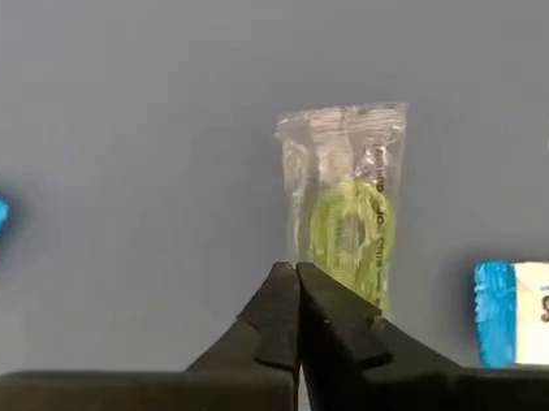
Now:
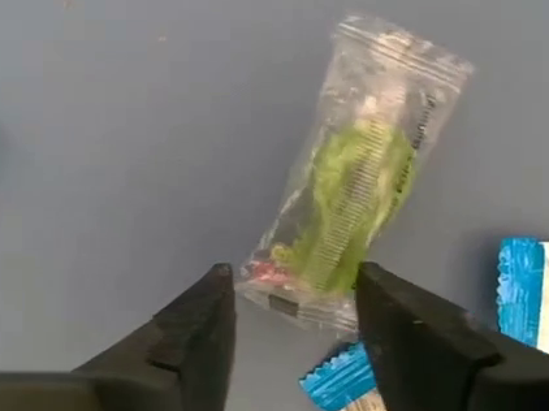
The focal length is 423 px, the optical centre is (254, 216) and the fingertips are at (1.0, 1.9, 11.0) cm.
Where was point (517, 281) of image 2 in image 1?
[493, 300]
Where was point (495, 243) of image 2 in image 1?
[471, 268]
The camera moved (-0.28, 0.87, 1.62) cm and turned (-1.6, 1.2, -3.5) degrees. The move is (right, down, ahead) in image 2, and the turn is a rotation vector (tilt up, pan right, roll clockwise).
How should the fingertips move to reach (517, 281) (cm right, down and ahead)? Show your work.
Same point in image 1: (493, 300)
Lens distortion: small
Without the rotation = (493, 300) rotated by (1.6, -1.2, 3.5) degrees = (475, 301)
Disparity in x = 475 - 517 = -42 px
Pixels from centre = 475 - 254 = 221 px
Depth = (focal length * move right - pixels from centre * move ahead) / disparity = (423 * (-0.28) - 221 * 1.62) / (-42) = (-118.44 - 358.02) / (-42) = -476.46 / (-42) = 11.3 cm
Right of the camera = (x - centre x) * depth / focal length = (517 - 254) * 11.3 / 423 = 7.0 cm
Down from the camera = (y - centre y) * depth / focal length = (281 - 216) * 11.3 / 423 = 1.7 cm
From the fingertips = (right, down, depth) - fingertips = (7.0, 1.7, 11.3) - (1.0, 1.9, 11.0) = (6.0, -0.2, 0.3) cm
Would the fingertips close on that exact spot? no
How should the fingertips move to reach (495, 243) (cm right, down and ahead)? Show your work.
Same point in image 1: (471, 268)
Lens distortion: small
Without the rotation = (471, 268) rotated by (1.6, -1.2, 3.5) degrees = (456, 268)
Disparity in x = 456 - 495 = -39 px
Pixels from centre = 456 - 254 = 202 px
Depth = (focal length * move right - pixels from centre * move ahead) / disparity = (423 * (-0.28) - 202 * 1.62) / (-39) = (-118.44 - 327.24) / (-39) = -445.68 / (-39) = 11.4 cm
Right of the camera = (x - centre x) * depth / focal length = (495 - 254) * 11.4 / 423 = 6.5 cm
Down from the camera = (y - centre y) * depth / focal length = (243 - 216) * 11.4 / 423 = 0.7 cm
From the fingertips = (right, down, depth) - fingertips = (6.5, 0.7, 11.4) - (1.0, 1.9, 11.0) = (5.5, -1.2, 0.4) cm
Would the fingertips close on that exact spot? no
